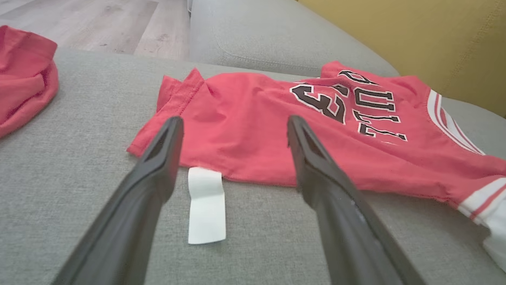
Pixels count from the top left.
breadth of the white label at (207, 203): 1 in
deeper object, the white label at (207, 203) vs the garment at (261, 128): The garment
the white label at (207, 203) estimated length: 2 in
